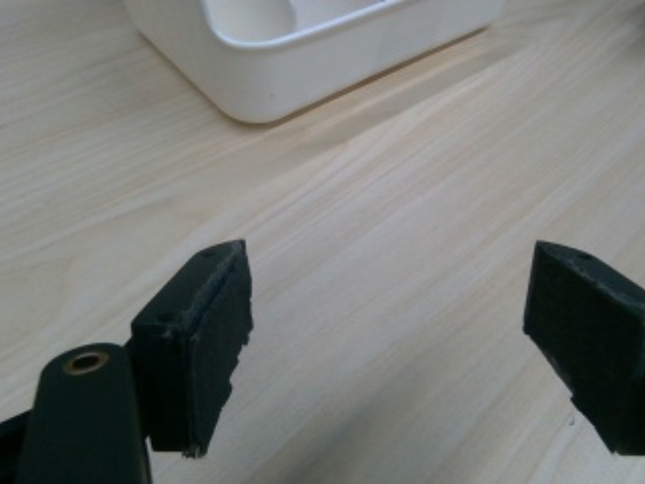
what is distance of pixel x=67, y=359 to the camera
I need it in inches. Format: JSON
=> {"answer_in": 2.7}
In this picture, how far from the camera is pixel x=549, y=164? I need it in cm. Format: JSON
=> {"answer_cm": 22.4}
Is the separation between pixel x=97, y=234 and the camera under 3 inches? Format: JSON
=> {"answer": false}
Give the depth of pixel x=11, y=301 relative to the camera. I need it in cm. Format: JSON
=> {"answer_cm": 16.8}
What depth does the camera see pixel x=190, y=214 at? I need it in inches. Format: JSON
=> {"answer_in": 7.6}
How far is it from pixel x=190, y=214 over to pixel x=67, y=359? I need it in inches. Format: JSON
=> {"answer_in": 5.1}
